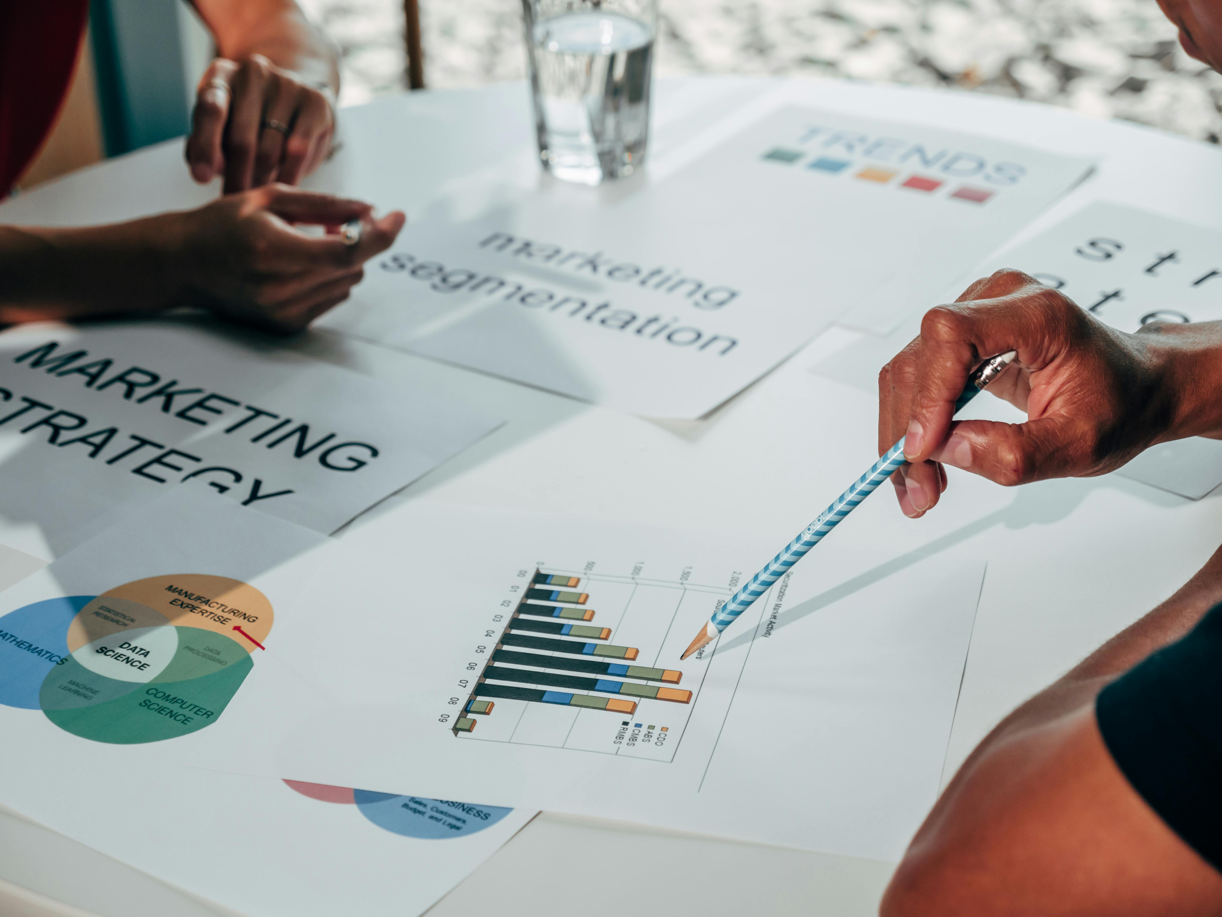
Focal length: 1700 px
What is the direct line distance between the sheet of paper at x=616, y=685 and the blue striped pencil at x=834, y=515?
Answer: roughly 4.0 inches
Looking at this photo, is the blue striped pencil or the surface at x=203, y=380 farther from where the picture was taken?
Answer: the surface at x=203, y=380
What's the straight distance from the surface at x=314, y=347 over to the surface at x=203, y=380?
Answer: roughly 2.3 inches
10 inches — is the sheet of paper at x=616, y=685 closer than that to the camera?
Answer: no
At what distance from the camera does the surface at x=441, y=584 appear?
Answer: roughly 25.9 inches
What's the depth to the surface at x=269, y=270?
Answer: roughly 32.3 inches
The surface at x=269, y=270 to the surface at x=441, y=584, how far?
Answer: roughly 9.2 inches
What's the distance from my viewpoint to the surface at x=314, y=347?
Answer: roughly 32.9 inches
